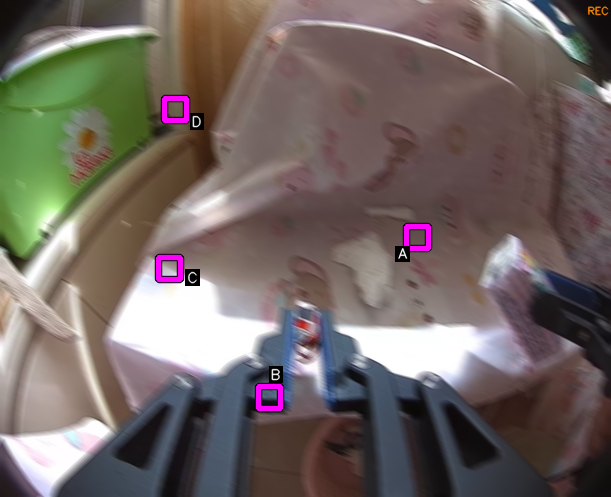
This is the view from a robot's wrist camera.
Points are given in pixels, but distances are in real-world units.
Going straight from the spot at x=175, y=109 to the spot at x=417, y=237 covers fifty-four centimetres.
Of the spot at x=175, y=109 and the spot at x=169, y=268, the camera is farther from the spot at x=175, y=109.
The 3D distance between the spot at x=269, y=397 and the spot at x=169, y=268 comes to seventeen centimetres.
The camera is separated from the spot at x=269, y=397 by seven centimetres.
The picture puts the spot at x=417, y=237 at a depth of twenty-two centimetres.
